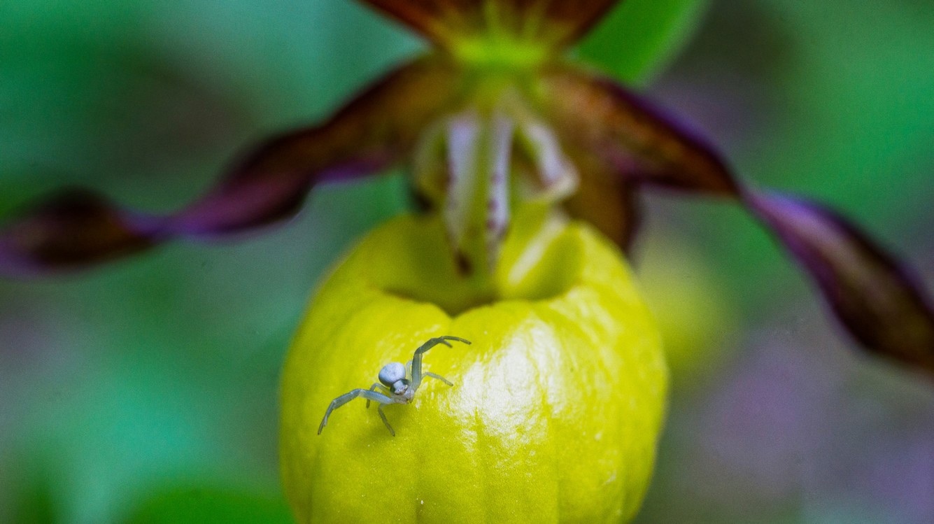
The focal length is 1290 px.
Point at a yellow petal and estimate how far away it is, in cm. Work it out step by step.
Position in the image: (502, 398)
Edge pixels: (284, 409), (662, 362)
Size in pixels = √((662 - 284)² + (409 - 362)²) = 381 px
Actual size ≈ 2.4 cm
Depth = focal length · actual size / size in pixels = 1290 · 2.4 / 381 = 8.1 cm
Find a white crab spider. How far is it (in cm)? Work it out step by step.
Position in the image: (394, 383)
Edge pixels: (317, 429), (467, 340)
Size in pixels = √((467 - 317)² + (429 - 340)²) = 174 px
Actual size ≈ 1.0 cm
Depth = focal length · actual size / size in pixels = 1290 · 1.0 / 174 = 7.4 cm
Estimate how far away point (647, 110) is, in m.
0.101
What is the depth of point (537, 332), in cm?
8.2
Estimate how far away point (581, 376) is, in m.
0.082
